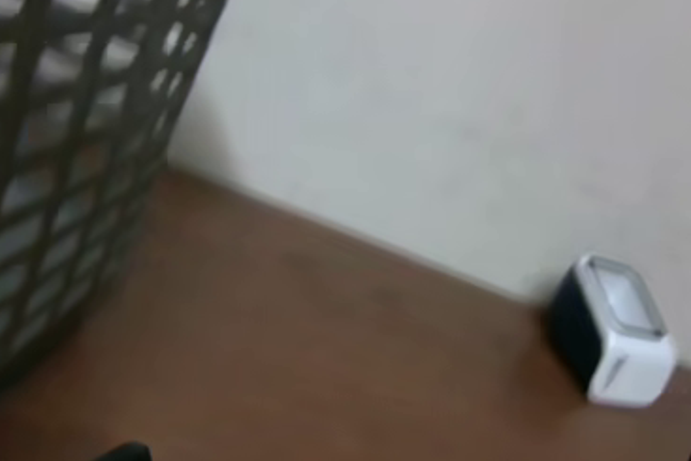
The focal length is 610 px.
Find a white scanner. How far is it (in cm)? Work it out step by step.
Location: (612, 330)
Opposite edges: (573, 264), (644, 405)
Apparent span = sqrt((644 - 573)**2 + (405 - 264)**2) = 158 px
Actual span ~ 14.3 cm
Distance from the camera = focal length * actual span / apparent span = 610 * 14.3 / 158 = 55.2 cm
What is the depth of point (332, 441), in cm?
36.7
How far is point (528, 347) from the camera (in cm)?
58.2
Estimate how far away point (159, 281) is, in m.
0.431
